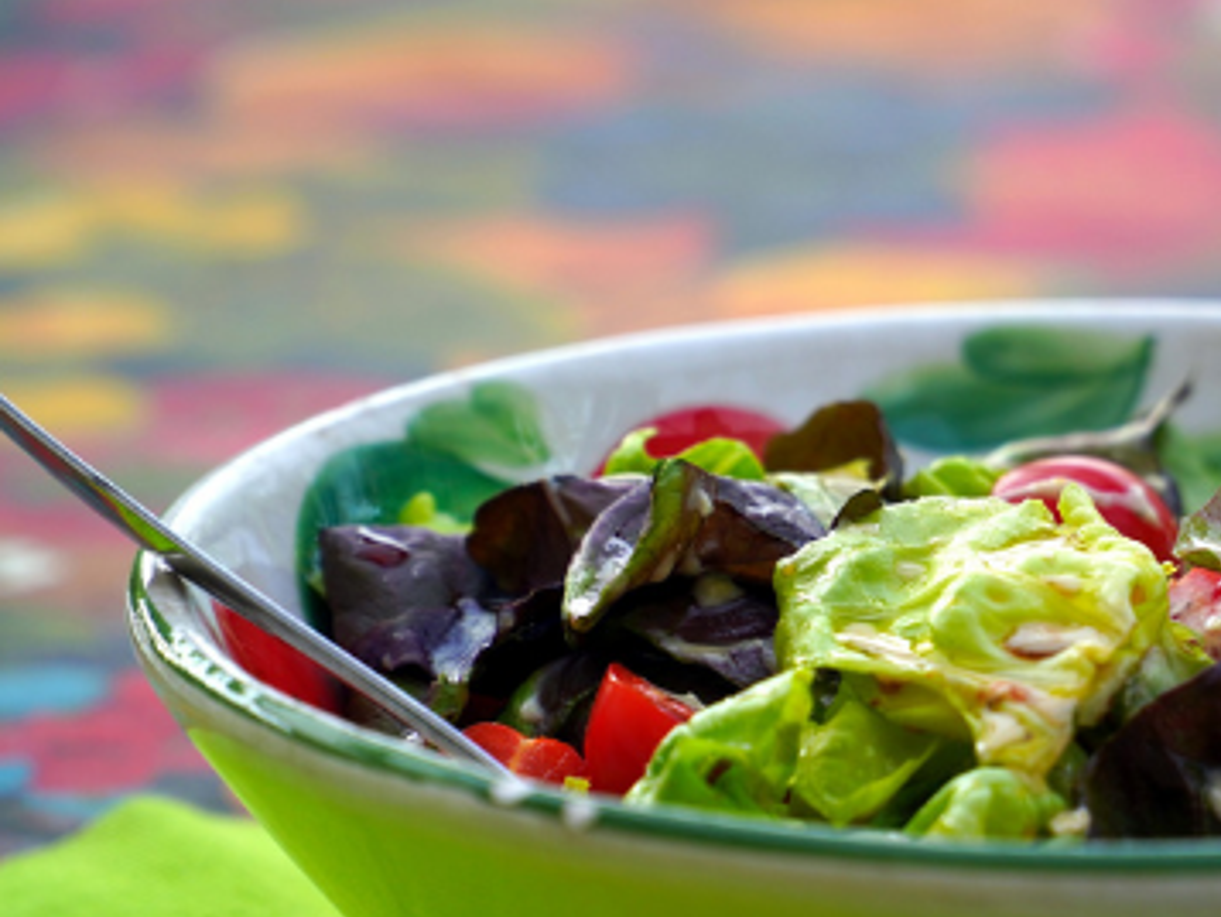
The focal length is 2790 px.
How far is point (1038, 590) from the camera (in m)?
0.435
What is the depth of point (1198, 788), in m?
0.413
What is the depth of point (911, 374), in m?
0.640
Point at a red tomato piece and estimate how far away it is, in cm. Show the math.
Position in the image: (1103, 494)
Edges: (1014, 470), (1174, 525)
Apparent size = √((1174 − 1014)² + (525 − 470)²) = 169 px
True size ≈ 3.3 cm
Distance = focal length × true size ÷ apparent size = 2790 × 3.3 ÷ 169 = 54.5 cm
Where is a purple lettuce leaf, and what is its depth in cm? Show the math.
Position in the image: (682, 538)
Edges: (566, 576), (802, 504)
Apparent size = √((802 − 566)² + (576 − 504)²) = 247 px
True size ≈ 4.3 cm
Distance = focal length × true size ÷ apparent size = 2790 × 4.3 ÷ 247 = 48.6 cm
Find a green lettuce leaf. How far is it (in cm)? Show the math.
Position in the image: (979, 621)
Edges: (781, 603), (1171, 634)
Apparent size = √((1171 − 781)² + (634 − 603)²) = 391 px
True size ≈ 6.1 cm
Distance = focal length × true size ÷ apparent size = 2790 × 6.1 ÷ 391 = 43.5 cm
